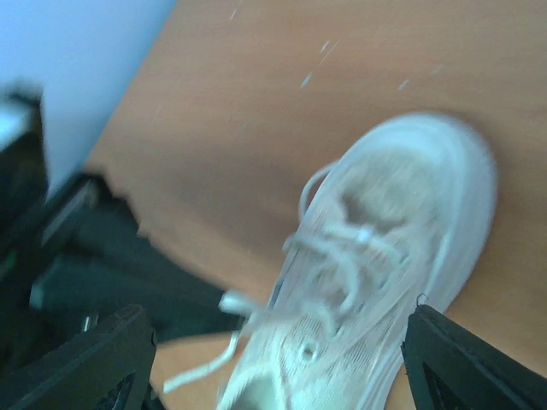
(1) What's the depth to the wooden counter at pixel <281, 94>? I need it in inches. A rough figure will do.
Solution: 13 inches
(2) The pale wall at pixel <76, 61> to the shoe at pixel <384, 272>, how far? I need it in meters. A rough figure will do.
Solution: 0.65 meters
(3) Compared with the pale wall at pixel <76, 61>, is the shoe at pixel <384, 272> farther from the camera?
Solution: no
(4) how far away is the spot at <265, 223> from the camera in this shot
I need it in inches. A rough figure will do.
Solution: 11 inches
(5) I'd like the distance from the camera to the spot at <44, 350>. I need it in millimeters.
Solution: 136 millimeters
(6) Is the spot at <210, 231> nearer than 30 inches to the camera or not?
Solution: yes
